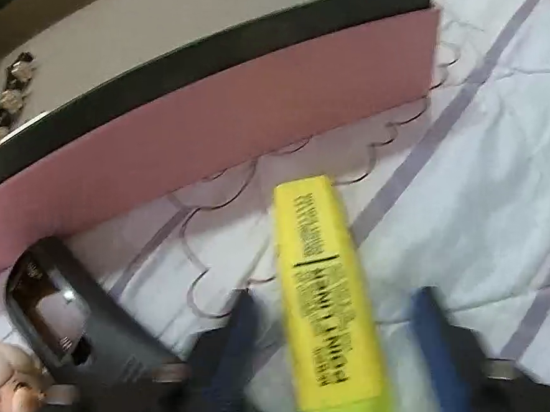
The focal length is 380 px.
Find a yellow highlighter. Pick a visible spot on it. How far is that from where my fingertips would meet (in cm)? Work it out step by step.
Where the fingertips would meet: at (330, 298), depth ≈ 13.1 cm
Yellow highlighter: at (339, 366), depth ≈ 9.2 cm
Forward = object depth - fingertip depth = 9.2 - 13.1 = -3.9 cm
Right of the fingertips ≈ 0.2 cm
Down from the fingertips ≈ 0.9 cm
Straight-line distance = √(forward² + right² + down²) = √((-3.9)² + 0.2² + 0.9²) = 4.0 cm
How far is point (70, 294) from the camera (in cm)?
11.6
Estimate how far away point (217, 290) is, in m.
0.125
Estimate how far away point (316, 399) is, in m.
0.088
